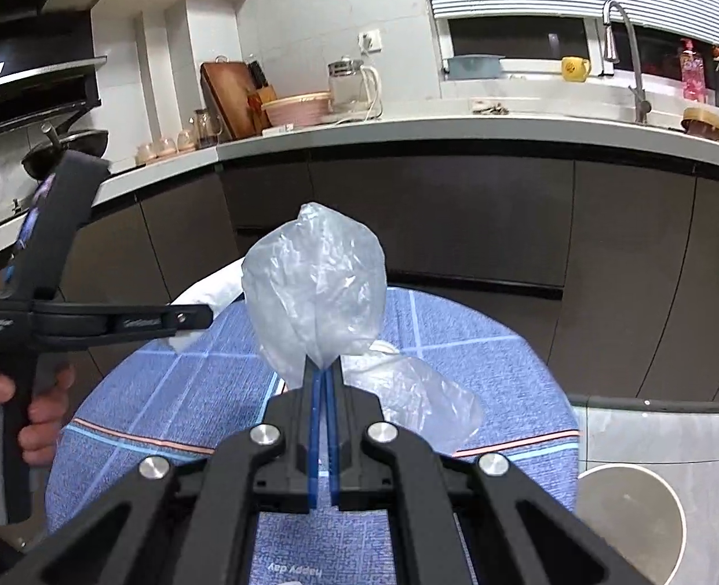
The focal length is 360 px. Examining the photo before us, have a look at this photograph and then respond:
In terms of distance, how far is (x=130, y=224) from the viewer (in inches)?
31.82

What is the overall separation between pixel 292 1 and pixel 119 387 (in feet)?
5.296

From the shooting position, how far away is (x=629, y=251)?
0.664 m

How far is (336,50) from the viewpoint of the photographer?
1.236m

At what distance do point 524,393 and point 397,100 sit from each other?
1.273m

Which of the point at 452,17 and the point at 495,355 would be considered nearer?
the point at 495,355

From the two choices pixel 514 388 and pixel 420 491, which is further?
pixel 514 388

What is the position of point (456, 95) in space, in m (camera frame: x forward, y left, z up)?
(1.172, -0.387, 0.737)

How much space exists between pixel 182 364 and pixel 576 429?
465 mm

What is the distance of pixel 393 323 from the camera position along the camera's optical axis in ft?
1.539

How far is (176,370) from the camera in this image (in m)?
0.415

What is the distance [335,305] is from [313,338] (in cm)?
1.5

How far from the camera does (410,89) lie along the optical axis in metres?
1.226

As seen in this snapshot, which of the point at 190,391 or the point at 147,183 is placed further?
the point at 147,183

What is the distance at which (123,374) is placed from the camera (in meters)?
0.407

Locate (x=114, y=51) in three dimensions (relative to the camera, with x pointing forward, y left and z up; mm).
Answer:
(1006, 1046, 1050)

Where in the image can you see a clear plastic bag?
(317, 282)

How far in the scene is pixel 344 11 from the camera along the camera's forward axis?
112.8cm
